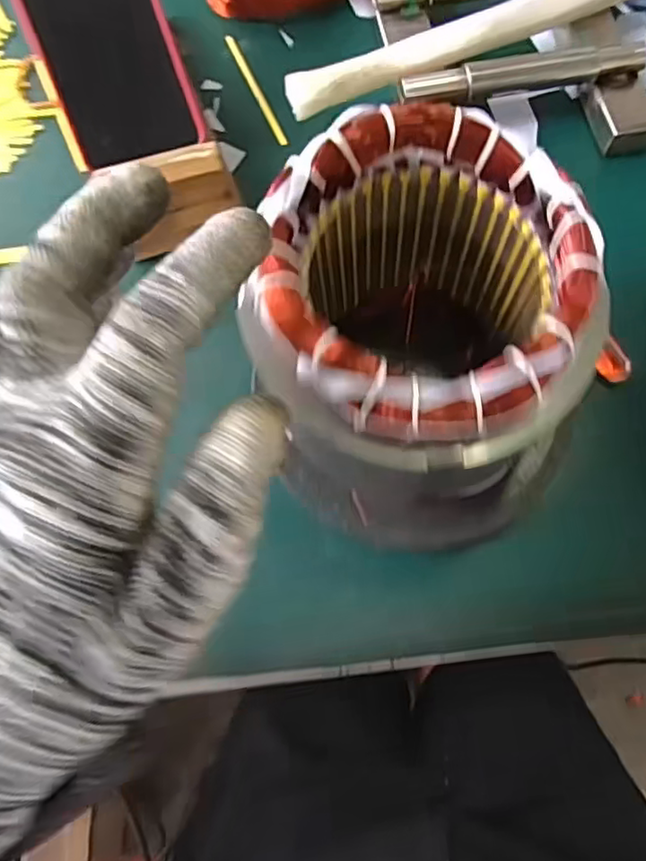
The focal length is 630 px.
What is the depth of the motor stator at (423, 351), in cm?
31.1
